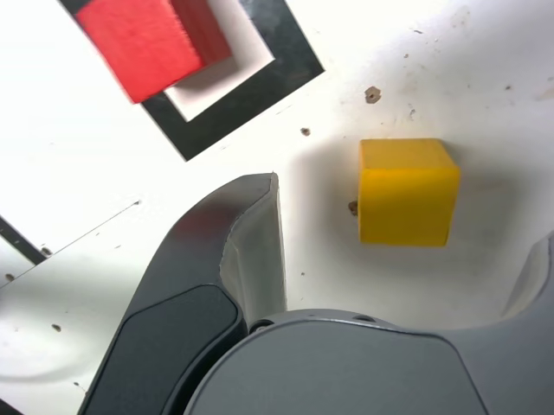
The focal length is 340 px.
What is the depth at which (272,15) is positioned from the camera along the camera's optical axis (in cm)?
15.8

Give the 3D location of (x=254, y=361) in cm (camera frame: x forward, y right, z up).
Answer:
(5.6, -0.3, -2.6)

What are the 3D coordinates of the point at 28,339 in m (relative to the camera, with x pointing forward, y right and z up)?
(0.354, -0.260, -0.139)

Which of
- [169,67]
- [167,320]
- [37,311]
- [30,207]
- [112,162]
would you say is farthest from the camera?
[37,311]

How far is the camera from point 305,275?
23.6cm

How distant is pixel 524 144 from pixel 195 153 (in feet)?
0.576

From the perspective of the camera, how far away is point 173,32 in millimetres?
132

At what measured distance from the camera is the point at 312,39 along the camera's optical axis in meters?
0.160

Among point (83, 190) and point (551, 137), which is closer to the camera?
point (551, 137)

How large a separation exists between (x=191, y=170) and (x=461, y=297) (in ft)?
0.635

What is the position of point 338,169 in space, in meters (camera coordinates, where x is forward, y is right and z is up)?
(0.192, 0.036, 0.022)

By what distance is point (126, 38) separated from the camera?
0.446ft

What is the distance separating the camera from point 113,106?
0.649 ft

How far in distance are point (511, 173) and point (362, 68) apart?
0.313ft

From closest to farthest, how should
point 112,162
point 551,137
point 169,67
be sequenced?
point 169,67
point 551,137
point 112,162

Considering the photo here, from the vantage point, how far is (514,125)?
0.533ft

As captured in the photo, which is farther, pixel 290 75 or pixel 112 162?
pixel 112 162

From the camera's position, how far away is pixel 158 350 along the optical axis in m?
0.063

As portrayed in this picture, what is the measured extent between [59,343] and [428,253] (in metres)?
0.366

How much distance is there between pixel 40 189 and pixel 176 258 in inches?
8.53

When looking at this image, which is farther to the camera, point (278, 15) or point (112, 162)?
point (112, 162)

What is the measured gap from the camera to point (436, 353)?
53 millimetres

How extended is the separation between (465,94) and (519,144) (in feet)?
0.128
